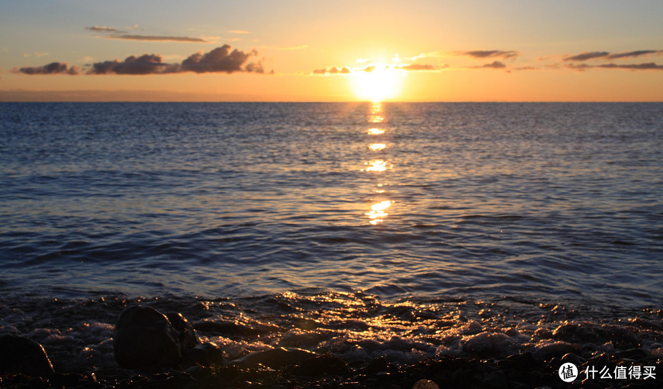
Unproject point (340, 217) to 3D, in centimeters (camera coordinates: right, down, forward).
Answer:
(29, 74, 1695)

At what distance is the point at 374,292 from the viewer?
1000cm

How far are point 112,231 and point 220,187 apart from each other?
8322 millimetres

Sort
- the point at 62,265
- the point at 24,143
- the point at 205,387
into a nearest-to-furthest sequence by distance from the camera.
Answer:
the point at 205,387
the point at 62,265
the point at 24,143

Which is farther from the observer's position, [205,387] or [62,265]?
[62,265]

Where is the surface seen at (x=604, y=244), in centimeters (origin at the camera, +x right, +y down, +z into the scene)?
(689, 126, 1311)

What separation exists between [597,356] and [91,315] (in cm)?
792

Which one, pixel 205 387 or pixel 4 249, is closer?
pixel 205 387

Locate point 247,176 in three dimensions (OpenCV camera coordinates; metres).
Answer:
(-4.30, -0.91, 26.41)

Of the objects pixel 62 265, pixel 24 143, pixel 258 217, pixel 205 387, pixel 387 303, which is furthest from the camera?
pixel 24 143

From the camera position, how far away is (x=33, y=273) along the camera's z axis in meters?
11.2

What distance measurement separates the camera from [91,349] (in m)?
7.48

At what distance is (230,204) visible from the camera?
19.2 m

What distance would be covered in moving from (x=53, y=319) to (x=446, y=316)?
6.60m

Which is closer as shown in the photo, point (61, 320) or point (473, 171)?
point (61, 320)

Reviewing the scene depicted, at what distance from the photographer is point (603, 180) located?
2347cm

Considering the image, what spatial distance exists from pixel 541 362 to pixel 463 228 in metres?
8.38

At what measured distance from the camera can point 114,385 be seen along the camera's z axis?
20.6ft

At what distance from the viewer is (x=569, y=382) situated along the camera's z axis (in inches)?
248

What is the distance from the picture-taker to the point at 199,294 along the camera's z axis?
998 centimetres

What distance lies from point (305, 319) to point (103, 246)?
709 centimetres

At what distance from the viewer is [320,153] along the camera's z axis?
38875 mm

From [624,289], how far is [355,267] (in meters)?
5.35
